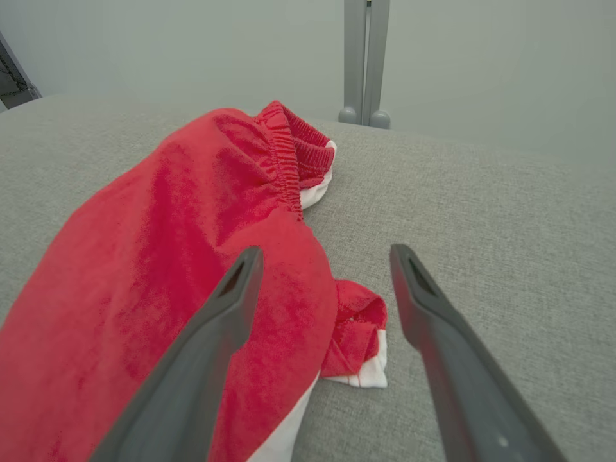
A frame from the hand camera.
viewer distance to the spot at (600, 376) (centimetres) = 14.0
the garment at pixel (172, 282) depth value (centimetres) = 12.8
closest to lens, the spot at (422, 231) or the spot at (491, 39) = spot at (422, 231)
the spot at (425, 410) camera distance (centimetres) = 13.6
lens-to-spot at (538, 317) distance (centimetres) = 16.2
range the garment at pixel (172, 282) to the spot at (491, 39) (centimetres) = 57.9
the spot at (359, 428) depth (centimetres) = 13.4
